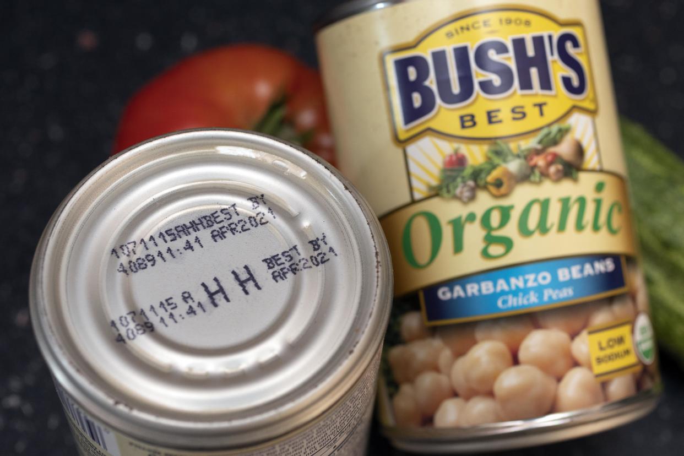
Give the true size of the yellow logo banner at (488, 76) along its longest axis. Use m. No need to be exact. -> 0.05
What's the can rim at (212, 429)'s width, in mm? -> 74
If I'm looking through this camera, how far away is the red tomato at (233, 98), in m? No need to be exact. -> 0.34
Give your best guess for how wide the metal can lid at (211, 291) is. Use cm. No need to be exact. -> 8
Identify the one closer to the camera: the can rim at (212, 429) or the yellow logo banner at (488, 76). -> can rim
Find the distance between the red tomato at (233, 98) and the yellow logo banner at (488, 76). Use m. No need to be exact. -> 0.10
